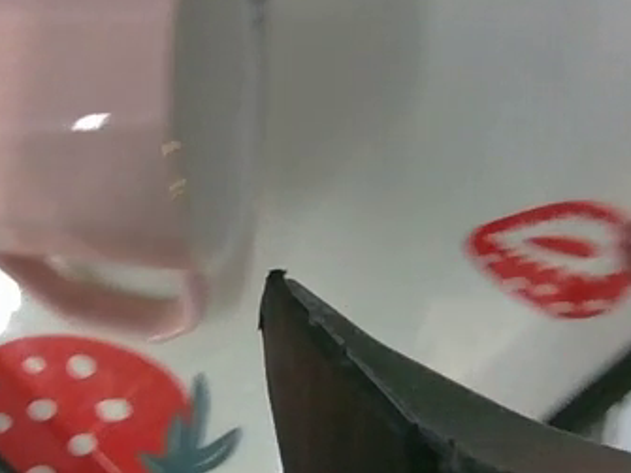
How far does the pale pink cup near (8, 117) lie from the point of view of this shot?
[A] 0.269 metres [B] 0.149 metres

[B] 0.149 metres

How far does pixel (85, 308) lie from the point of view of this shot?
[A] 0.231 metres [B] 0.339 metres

[A] 0.231 metres

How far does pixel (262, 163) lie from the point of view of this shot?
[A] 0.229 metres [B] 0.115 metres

[A] 0.229 metres

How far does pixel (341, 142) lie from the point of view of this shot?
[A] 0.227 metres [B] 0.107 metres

[A] 0.227 metres

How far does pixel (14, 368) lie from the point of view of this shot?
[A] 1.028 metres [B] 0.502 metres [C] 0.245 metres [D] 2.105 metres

[C] 0.245 metres

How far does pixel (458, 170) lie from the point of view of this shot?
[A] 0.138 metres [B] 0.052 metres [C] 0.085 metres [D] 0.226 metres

[D] 0.226 metres

